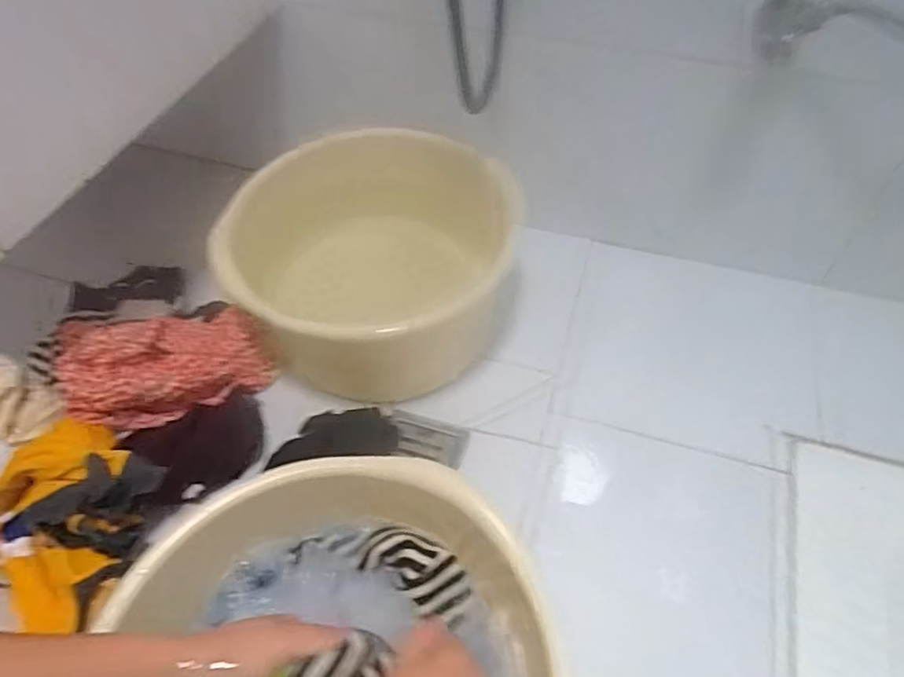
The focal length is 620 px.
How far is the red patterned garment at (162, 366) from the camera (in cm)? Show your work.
Edge pixels: (55, 383), (271, 359)
Actual span: about 25.7 cm
Span in the image = sqrt((271 - 55)^2 + (383 - 359)^2) = 217 px
Distance from the camera = focal length * actual span / span in the image = 620 * 25.7 / 217 = 73.4 cm
